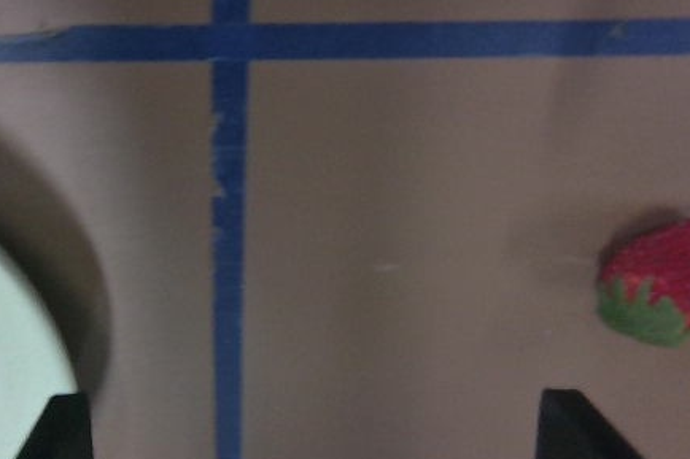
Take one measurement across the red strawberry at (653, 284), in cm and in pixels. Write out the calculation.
Real size ≈ 3.2 cm
Endpoints: (646, 234), (663, 345)
Apparent size = √((663 - 646)² + (345 - 234)²) = 112 px
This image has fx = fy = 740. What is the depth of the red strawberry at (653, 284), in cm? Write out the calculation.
Depth = focal length × real size / apparent size = 740 × 3.2 / 112 = 21.1 cm
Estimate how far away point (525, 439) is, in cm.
27.6
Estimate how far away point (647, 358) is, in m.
0.255
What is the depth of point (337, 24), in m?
0.189
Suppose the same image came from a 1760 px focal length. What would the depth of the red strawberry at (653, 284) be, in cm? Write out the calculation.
Depth = focal length × real size / apparent size = 1760 × 3.2 / 112 = 50.3 cm
